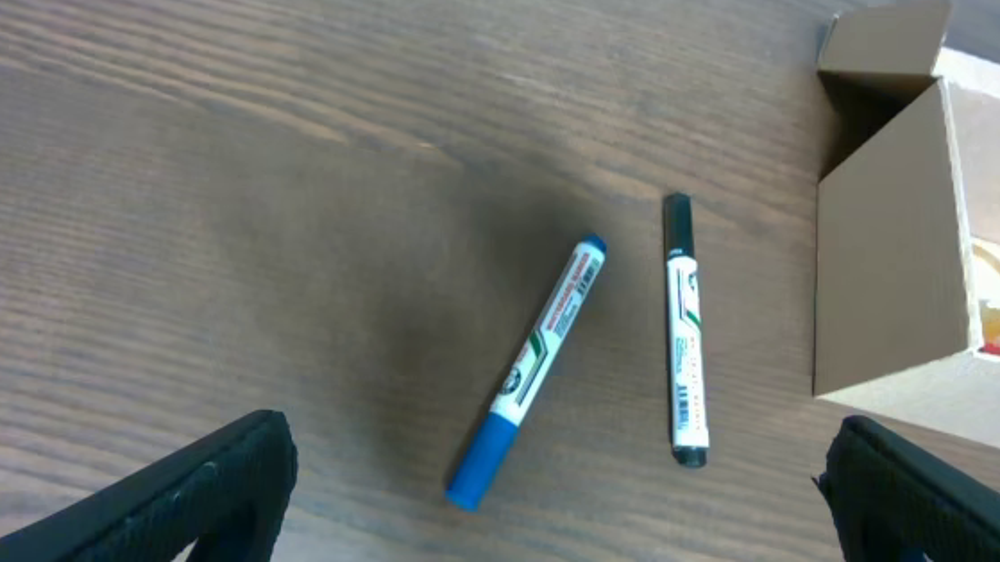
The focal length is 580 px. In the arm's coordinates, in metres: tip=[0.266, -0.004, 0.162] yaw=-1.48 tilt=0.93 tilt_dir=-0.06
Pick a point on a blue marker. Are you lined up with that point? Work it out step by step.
Blue marker: pixel (491, 444)
Going straight down, the gripper lands at: (473, 494)
Error right in the image: about 0.006 m
Error up in the image: about 0.020 m
Image right, in the arm's axes = (cos(yaw), sin(yaw)) = (cos(-1.48), sin(-1.48)) = (0.091, -0.996)
Image up, in the arm's axes = (-sin(yaw), cos(yaw)) = (0.996, 0.091)
Move = error right * image right + error up * image up = 0.006 * (0.091, -0.996) + 0.020 * (0.996, 0.091) = (0.020, -0.004) m
Goal = tip + move = (0.266, -0.004) + (0.020, -0.004) = (0.286, -0.008) m
Length of the move = sqrt(0.020^2 + (-0.004)^2) = 0.02040 m
Lined up (within 0.02 m)? 0.02040 >= 0.02, so no
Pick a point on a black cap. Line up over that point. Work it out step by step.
Black cap: pixel (678, 203)
Going straight down, the gripper lands at: (473, 494)
Error right in the image: about 0.101 m
Error up in the image: about 0.149 m
Image right, in the arm's axes = (cos(yaw), sin(yaw)) = (cos(-1.48), sin(-1.48)) = (0.091, -0.996)
Image up, in the arm's axes = (-sin(yaw), cos(yaw)) = (0.996, 0.091)
Move = error right * image right + error up * image up = 0.101 * (0.091, -0.996) + 0.149 * (0.996, 0.091) = (0.158, -0.087) m
Goal = tip + move = (0.266, -0.004) + (0.158, -0.087) = (0.424, -0.091) m
Length of the move = sqrt(0.158^2 + (-0.087)^2) = 0.180 m
Lined up before moving (within 0.02 m)? 0.180 >= 0.02, so no
